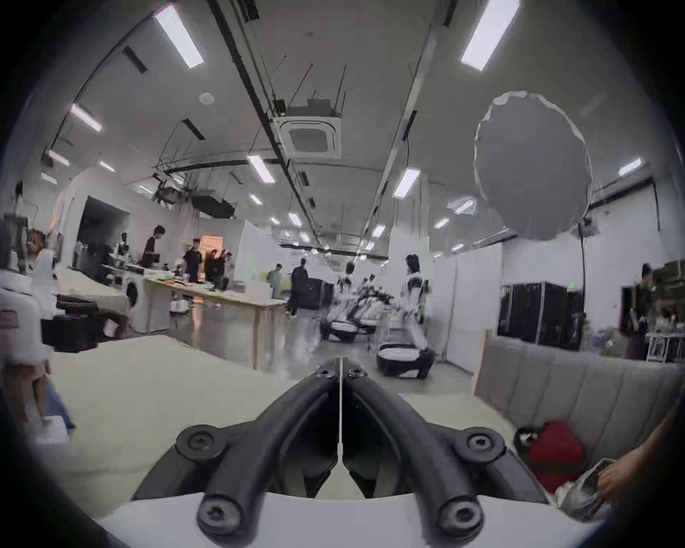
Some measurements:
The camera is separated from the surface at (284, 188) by 24.9 feet.
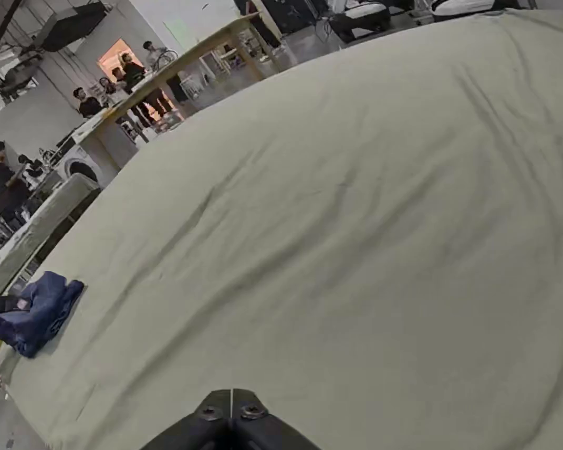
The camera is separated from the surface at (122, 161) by 8.5 feet.
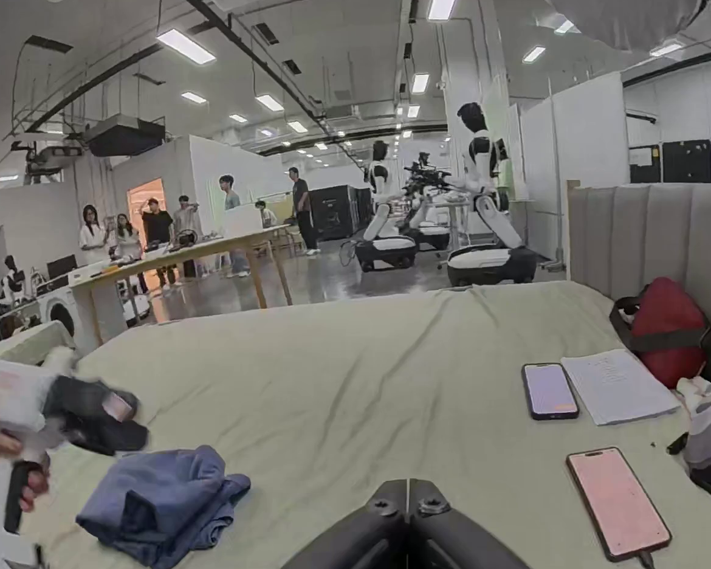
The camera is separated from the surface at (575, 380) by 1.6 feet.
